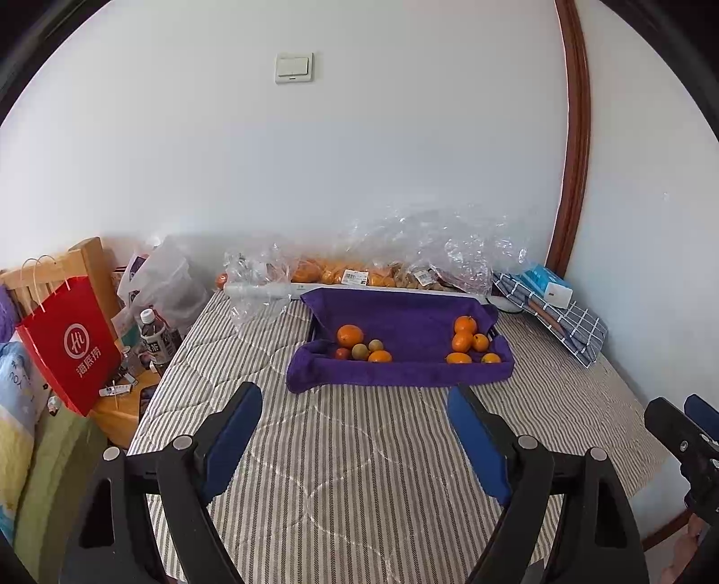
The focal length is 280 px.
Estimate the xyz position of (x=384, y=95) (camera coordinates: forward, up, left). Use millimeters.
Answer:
(491, 498, -68)

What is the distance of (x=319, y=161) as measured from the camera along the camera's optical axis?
22.35 inches

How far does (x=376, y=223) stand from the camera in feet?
2.069

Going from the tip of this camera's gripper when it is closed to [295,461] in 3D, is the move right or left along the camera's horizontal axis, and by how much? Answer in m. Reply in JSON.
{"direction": "left", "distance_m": 0.068}

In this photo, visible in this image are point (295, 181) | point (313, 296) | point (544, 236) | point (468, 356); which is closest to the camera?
point (468, 356)

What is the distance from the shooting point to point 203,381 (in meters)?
0.363

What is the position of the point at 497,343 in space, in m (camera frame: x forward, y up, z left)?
(0.437, -0.055, -0.249)

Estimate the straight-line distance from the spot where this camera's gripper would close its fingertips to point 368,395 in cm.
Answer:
25.4

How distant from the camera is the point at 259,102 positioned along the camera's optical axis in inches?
18.72

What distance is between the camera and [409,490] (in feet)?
0.828

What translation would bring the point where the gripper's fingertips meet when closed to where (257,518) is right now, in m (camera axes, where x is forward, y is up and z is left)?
(0.080, -0.176, 0.100)

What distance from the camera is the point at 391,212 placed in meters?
0.641

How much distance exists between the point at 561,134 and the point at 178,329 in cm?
119.5

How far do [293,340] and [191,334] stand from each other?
20.3 centimetres

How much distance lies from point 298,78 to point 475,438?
27.81 inches

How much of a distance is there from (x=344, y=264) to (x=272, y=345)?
280mm

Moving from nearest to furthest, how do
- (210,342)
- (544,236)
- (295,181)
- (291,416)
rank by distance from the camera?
(291,416), (210,342), (295,181), (544,236)

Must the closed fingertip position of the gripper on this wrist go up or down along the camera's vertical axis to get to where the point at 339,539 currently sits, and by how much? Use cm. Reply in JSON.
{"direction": "down", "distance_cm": 18.8}

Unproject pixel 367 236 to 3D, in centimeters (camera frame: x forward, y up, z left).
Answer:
(63.7, 17.7, -2.9)

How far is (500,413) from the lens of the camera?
34.2 centimetres

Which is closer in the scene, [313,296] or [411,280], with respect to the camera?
[313,296]

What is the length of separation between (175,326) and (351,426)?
0.510 m

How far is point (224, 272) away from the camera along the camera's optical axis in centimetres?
68.6

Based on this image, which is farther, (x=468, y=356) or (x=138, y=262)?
(x=138, y=262)

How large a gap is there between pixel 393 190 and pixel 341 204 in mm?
130

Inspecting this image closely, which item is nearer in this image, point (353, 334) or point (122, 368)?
point (353, 334)

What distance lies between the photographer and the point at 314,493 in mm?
245
